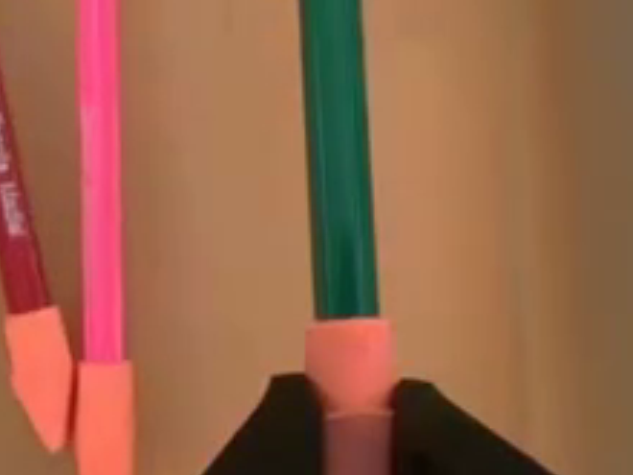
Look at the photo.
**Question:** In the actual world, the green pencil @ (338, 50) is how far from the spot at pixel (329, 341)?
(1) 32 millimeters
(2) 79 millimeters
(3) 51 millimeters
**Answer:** 1

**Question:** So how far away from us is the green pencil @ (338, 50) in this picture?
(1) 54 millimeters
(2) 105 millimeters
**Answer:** 2

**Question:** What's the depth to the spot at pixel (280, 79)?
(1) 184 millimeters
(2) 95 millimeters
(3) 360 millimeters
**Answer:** 1

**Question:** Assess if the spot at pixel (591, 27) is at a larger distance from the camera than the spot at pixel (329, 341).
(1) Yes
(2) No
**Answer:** 1

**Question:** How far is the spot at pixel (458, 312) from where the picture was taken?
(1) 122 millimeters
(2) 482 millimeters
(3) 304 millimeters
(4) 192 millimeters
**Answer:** 4

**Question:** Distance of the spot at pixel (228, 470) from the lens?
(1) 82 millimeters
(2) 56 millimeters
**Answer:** 1

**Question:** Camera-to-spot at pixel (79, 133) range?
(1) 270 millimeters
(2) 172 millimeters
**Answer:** 2

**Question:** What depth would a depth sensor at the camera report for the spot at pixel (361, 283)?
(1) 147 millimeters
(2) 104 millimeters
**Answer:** 2

